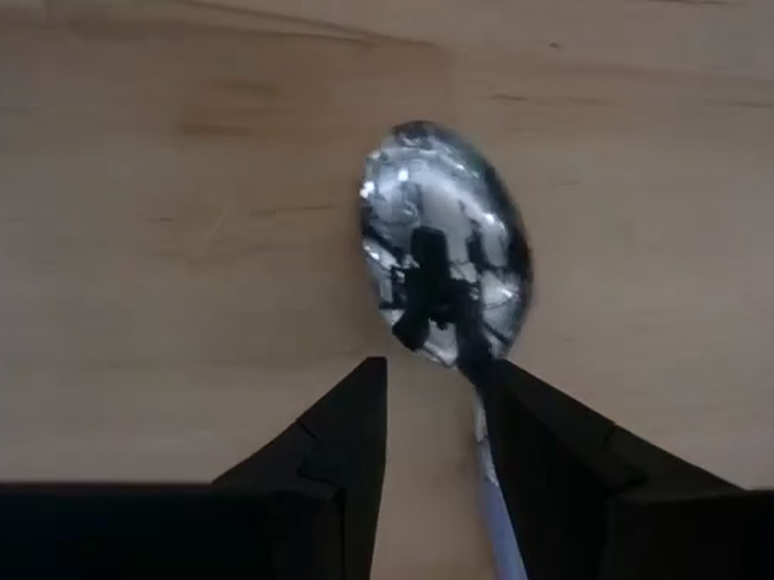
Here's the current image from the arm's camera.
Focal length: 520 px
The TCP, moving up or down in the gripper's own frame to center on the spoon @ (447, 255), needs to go 2.6 cm up.
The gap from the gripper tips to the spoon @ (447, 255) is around 2.7 cm.
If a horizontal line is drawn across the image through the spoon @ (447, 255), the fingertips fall below it.
